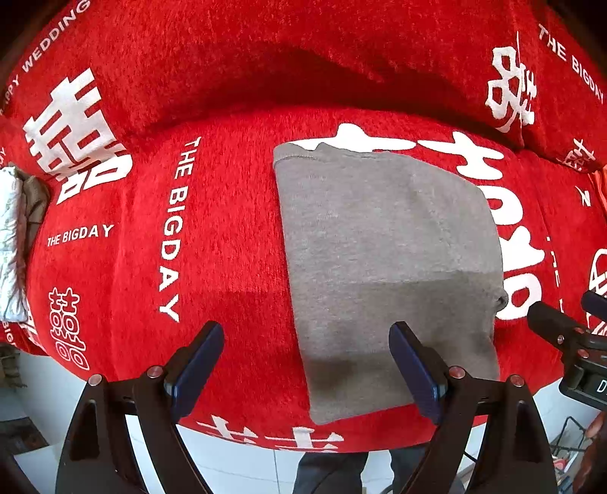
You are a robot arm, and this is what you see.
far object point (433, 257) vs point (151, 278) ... Point (151, 278).
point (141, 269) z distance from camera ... 29 cm.
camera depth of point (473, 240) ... 21 cm.
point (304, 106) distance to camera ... 33 cm.
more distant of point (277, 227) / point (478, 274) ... Point (277, 227).
